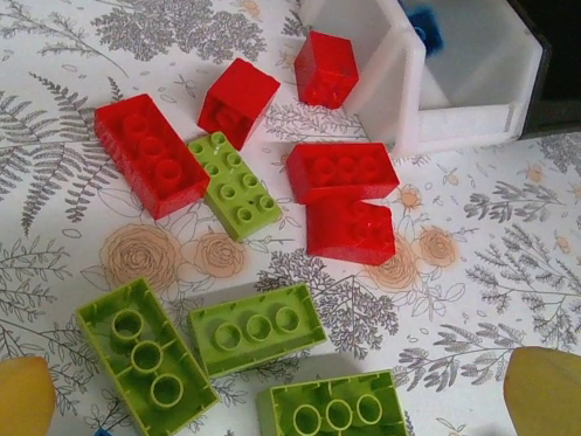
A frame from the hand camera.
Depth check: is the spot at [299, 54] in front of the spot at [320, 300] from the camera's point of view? No.
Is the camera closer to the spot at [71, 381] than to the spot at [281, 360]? Yes.
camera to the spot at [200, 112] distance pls Seen from the camera, the spot at [200, 112] lies at a depth of 285mm.
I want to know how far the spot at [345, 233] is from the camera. The spot at [345, 233] appears at a camera distance of 258mm.
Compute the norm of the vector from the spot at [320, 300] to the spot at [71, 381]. In the real scene, the spot at [320, 300] and the spot at [71, 381] are separated by 129mm, point to point.
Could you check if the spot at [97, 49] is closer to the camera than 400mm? Yes.
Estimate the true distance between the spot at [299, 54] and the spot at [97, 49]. Between the spot at [299, 54] and the spot at [97, 49], the distance is 138mm.
